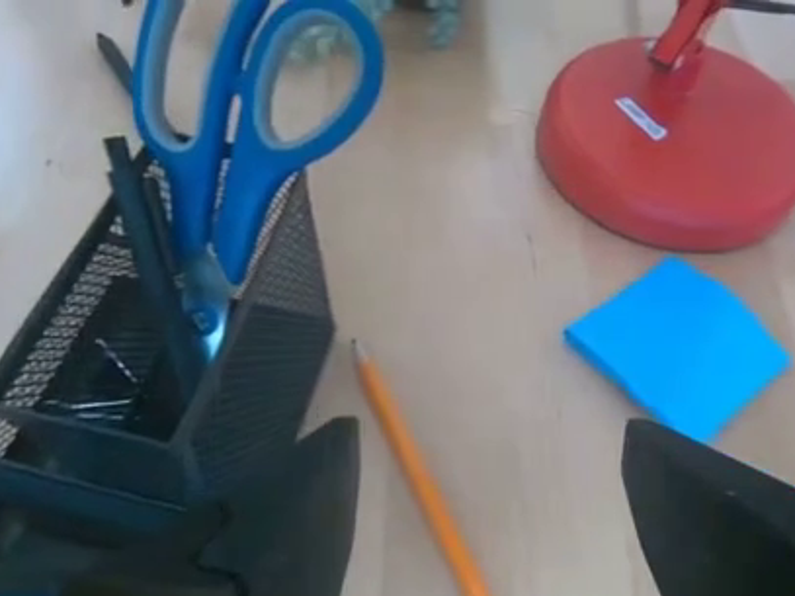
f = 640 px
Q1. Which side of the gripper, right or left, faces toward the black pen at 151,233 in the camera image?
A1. Left.

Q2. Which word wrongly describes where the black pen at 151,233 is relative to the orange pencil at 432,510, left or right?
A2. Right.

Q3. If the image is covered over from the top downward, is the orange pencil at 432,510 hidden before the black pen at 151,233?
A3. No.

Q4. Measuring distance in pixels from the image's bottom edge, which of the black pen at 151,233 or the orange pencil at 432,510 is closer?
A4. The orange pencil.

